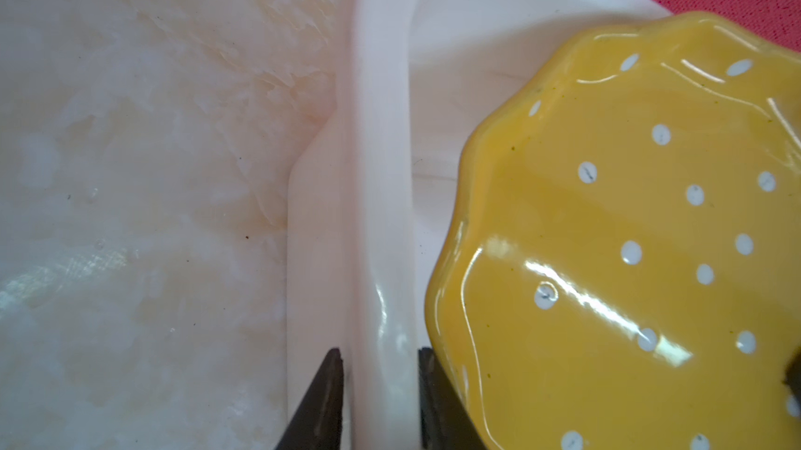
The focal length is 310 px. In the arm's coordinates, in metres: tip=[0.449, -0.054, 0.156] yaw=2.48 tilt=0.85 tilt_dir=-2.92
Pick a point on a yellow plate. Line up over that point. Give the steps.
Yellow plate: pixel (629, 298)
Going straight down, the gripper lands at: (257, 292)
Error right in the picture ≈ 0.101 m
Error up in the picture ≈ 0.010 m
Picture right, in the arm's axes = (cos(yaw), sin(yaw)) = (cos(2.48), sin(2.48)) = (-0.789, 0.614)
Picture up, in the arm's axes = (-sin(yaw), cos(yaw)) = (-0.614, -0.789)
Move = error right × picture right + error up × picture up = 0.101 × (-0.789, 0.614) + 0.010 × (-0.614, -0.789) = (-0.086, 0.054) m
Target = tip + move = (0.449, -0.054) + (-0.086, 0.054) = (0.363, 0.000) m
Distance to move = √((-0.086)² + 0.054²) = 0.102 m
Lined up to begin with (within 0.02 m)? 0.102 ≥ 0.02, so no
